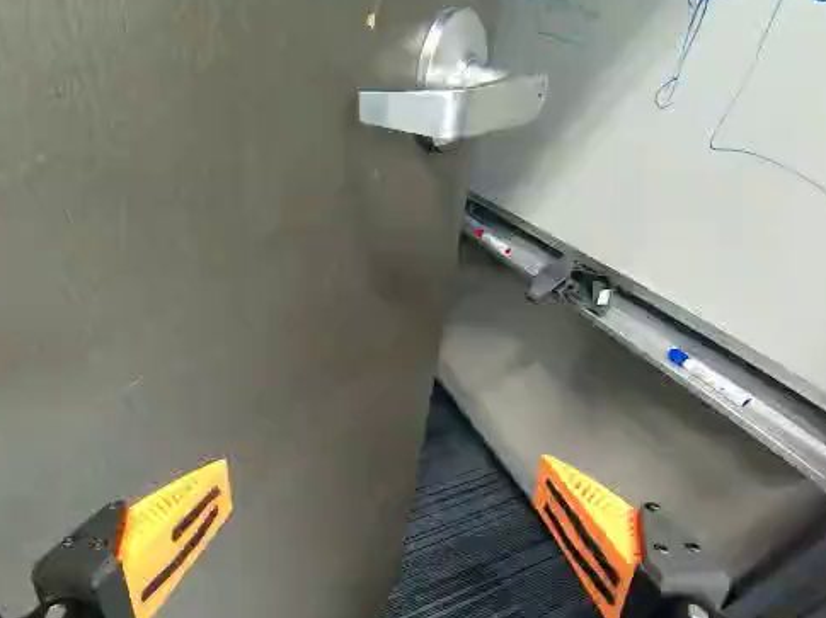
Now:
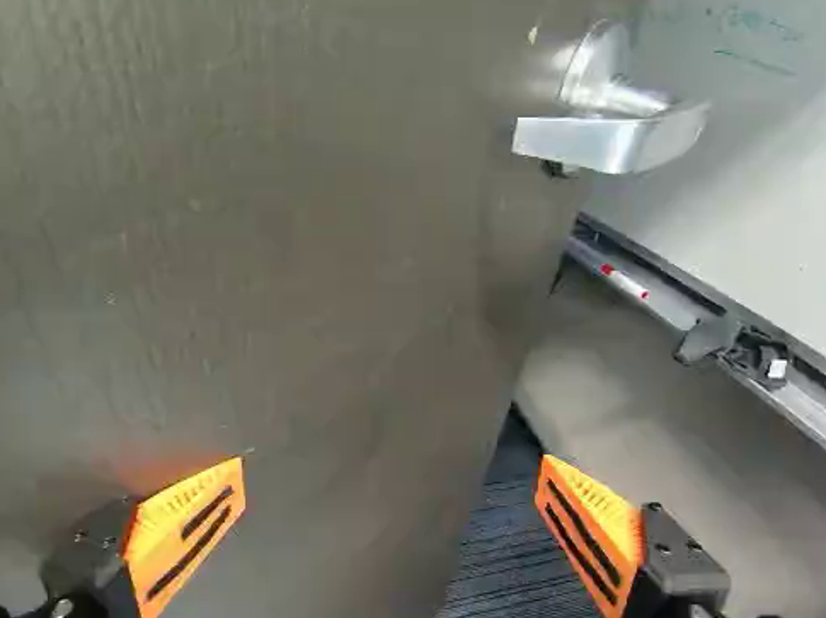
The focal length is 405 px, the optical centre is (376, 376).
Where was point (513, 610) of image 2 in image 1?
[436, 546]
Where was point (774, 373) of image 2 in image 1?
[600, 301]
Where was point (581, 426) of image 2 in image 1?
[485, 380]
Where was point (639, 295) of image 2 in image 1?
[503, 251]
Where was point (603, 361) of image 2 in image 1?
[495, 319]
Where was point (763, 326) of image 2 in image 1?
[590, 263]
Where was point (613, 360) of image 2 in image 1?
[503, 316]
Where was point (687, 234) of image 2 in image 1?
[535, 194]
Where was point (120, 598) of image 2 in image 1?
on the gripper
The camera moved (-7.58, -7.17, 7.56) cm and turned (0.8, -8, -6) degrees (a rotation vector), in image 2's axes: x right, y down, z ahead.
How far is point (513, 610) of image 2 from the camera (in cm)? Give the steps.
Match in image 1: (436, 546)
Lens distortion: small
With the camera's turn undone = (436, 546) rotated by (-0.8, 8, 6) degrees = (477, 566)
Disparity in y = 566 - 610 = -44 px
Pixels from centre = 566 - 376 = 190 px
Depth = (focal length * move down - pixels from centre * move ahead) / disparity = (405 * (-7.17) - 190 * 7.56) / (-44) = (-2903.85 - 1436.4) / (-44) = -4340.25 / (-44) = 98.6 cm
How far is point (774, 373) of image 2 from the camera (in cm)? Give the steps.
Match in image 1: (600, 301)
Lens distortion: too large to triangulate
Depth by eye ≈ 59.1 cm
